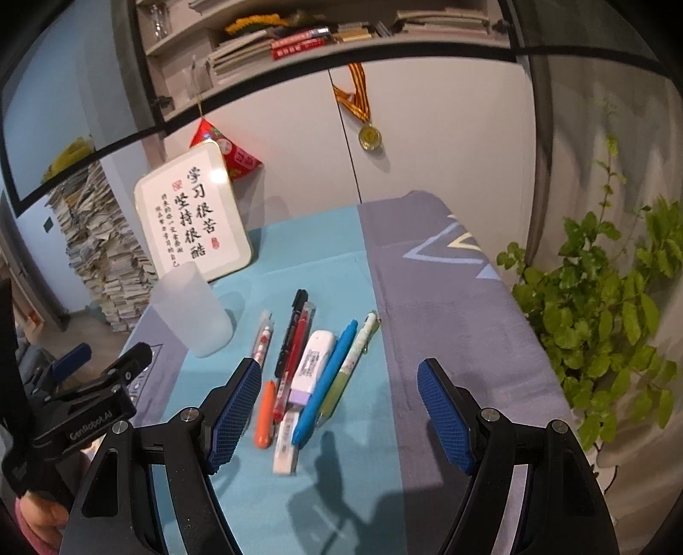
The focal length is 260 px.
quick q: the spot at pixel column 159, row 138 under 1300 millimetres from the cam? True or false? True
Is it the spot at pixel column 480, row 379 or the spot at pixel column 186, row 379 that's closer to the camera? The spot at pixel column 480, row 379 is nearer.
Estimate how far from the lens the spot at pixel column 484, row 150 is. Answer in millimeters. About 546 millimetres.
